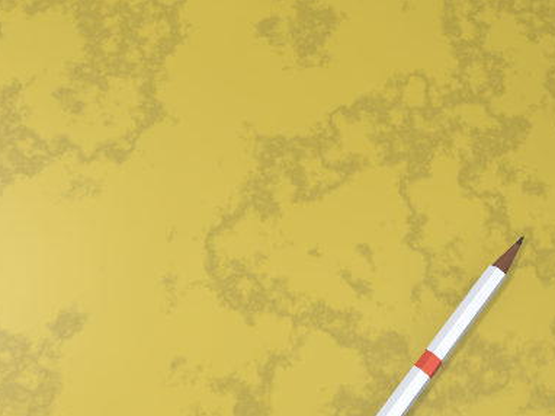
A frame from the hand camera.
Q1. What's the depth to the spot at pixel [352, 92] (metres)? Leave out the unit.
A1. 0.235

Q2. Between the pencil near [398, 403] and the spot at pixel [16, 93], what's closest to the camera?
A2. pencil near [398, 403]

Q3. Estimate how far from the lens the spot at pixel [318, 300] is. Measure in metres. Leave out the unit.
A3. 0.213

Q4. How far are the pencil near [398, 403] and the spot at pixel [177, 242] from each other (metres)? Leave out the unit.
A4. 0.106

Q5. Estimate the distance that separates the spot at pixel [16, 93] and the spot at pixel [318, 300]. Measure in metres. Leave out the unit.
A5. 0.154

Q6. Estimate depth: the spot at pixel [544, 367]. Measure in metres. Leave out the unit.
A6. 0.208

